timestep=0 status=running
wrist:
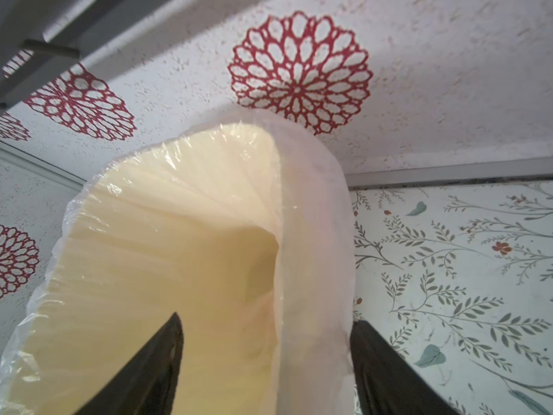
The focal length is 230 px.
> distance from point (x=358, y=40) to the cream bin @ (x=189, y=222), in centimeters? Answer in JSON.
{"value_cm": 24.1}
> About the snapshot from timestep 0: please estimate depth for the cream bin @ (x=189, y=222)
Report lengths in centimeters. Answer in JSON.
{"value_cm": 24.7}
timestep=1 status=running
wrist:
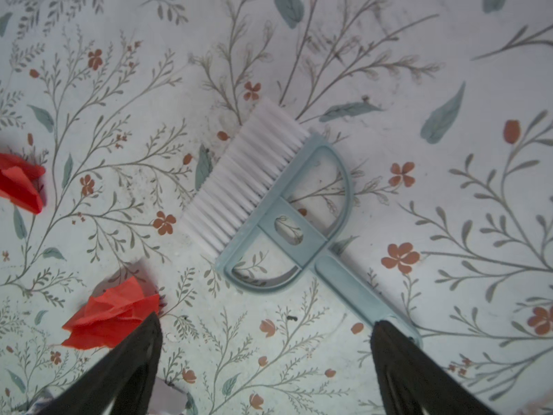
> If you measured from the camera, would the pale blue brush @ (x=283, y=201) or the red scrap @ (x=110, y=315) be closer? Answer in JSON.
{"value": "pale blue brush"}
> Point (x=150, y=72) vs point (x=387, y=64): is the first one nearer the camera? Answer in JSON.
{"value": false}
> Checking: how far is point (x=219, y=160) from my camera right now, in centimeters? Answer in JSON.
{"value_cm": 15.3}
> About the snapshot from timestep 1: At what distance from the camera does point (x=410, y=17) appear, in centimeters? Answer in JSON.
{"value_cm": 12.6}
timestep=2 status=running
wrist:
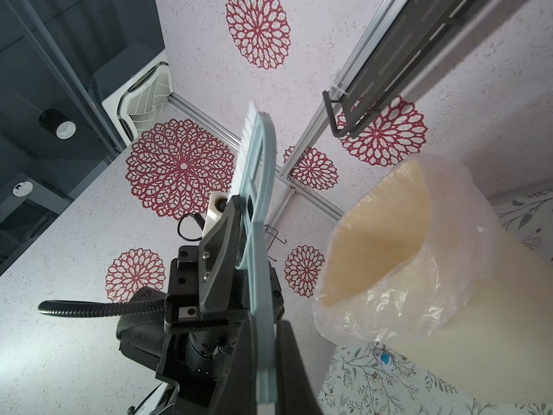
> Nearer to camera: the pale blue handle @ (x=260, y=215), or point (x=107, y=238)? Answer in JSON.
{"value": "pale blue handle @ (x=260, y=215)"}
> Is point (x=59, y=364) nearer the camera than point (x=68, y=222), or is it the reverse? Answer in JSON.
{"value": "point (x=59, y=364)"}
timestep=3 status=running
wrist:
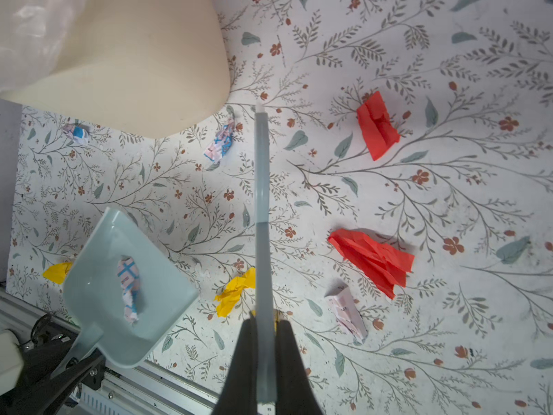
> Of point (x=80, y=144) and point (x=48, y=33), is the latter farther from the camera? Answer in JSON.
{"value": false}
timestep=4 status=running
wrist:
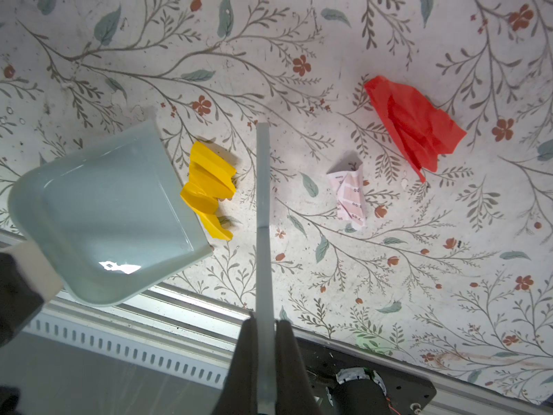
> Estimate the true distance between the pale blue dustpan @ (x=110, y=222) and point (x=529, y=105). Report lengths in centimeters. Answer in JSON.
{"value_cm": 38.6}
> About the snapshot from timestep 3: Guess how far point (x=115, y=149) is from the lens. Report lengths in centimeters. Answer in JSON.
{"value_cm": 41.4}
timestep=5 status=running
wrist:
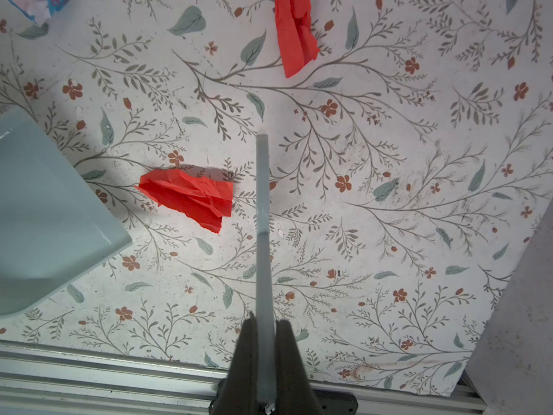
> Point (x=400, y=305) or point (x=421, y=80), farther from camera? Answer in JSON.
{"value": "point (x=400, y=305)"}
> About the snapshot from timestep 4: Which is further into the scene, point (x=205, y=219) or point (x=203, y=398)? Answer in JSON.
{"value": "point (x=203, y=398)"}
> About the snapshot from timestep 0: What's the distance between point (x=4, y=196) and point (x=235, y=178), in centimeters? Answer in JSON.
{"value_cm": 75.1}
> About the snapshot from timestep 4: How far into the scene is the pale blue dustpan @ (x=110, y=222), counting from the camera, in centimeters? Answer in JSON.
{"value_cm": 22.4}
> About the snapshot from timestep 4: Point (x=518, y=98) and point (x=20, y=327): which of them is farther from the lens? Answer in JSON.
{"value": "point (x=518, y=98)"}
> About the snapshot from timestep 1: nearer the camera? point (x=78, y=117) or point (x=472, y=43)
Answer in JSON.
{"value": "point (x=472, y=43)"}
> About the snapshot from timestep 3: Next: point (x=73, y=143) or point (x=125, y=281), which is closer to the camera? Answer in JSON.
{"value": "point (x=125, y=281)"}
